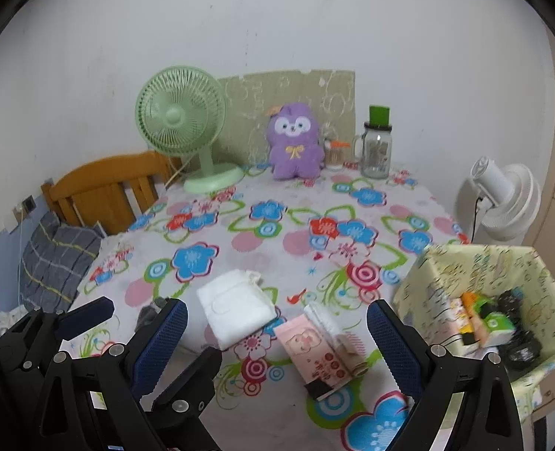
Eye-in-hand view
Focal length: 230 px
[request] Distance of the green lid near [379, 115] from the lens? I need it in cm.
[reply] 46.2
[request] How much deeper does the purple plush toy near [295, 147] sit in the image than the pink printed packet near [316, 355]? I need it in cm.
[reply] 34.0
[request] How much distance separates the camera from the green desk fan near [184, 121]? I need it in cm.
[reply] 41.7
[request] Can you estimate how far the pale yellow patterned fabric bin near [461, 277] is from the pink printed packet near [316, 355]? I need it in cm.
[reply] 17.5
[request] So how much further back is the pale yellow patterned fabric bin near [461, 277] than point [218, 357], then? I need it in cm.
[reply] 7.6
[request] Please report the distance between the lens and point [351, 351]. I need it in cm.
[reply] 17.5
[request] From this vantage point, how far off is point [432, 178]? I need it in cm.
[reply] 65.2
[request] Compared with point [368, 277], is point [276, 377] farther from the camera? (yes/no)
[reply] no
